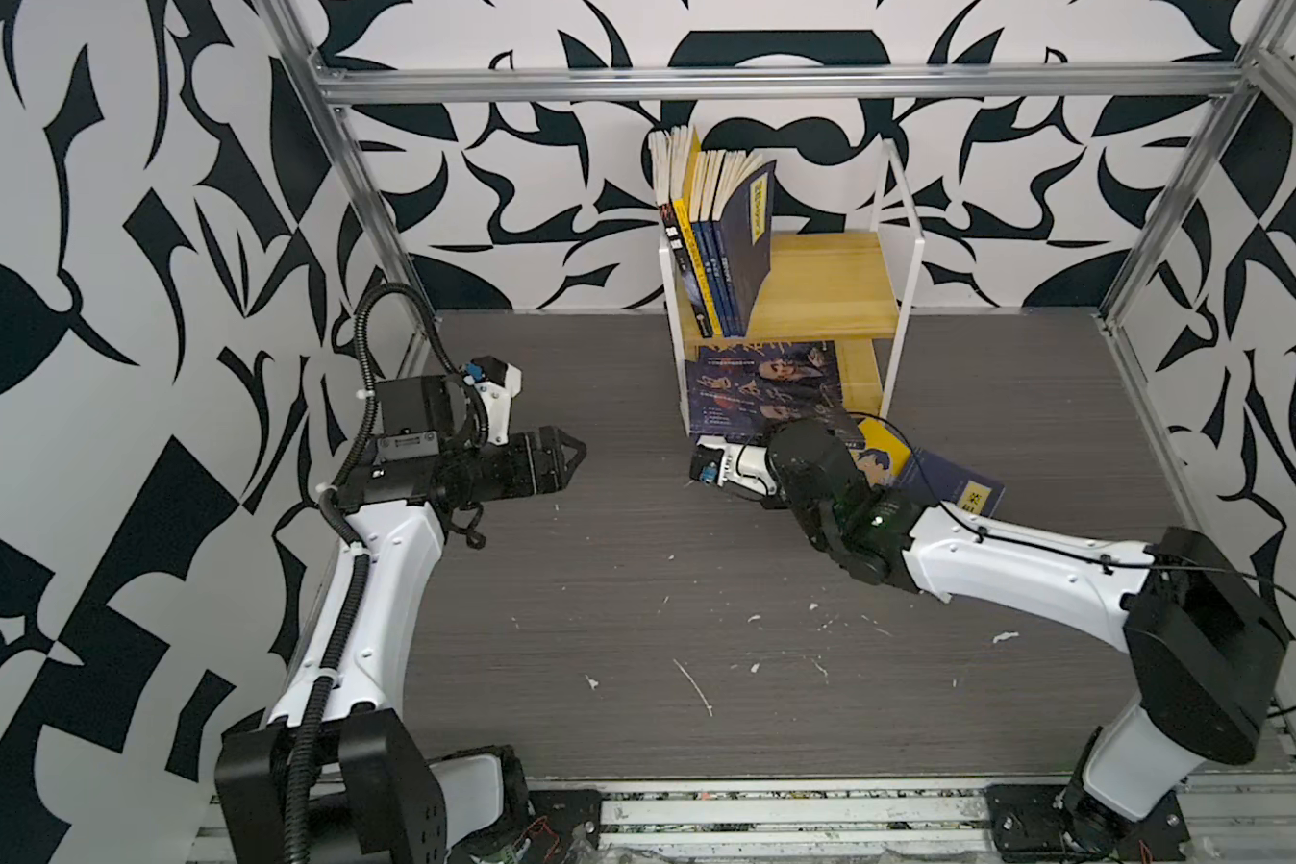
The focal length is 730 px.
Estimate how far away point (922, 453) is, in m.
1.037
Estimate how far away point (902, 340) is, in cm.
94.1
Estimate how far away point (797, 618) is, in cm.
90.6
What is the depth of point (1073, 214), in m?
1.150
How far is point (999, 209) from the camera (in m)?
1.147
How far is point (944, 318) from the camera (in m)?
1.275
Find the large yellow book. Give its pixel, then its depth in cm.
(684, 205), 78.5 cm
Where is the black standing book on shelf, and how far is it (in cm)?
(665, 179), 79.2 cm
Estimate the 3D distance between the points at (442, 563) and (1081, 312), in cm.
112.2
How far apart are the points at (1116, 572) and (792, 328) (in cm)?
52.7
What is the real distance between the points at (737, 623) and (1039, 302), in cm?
77.9
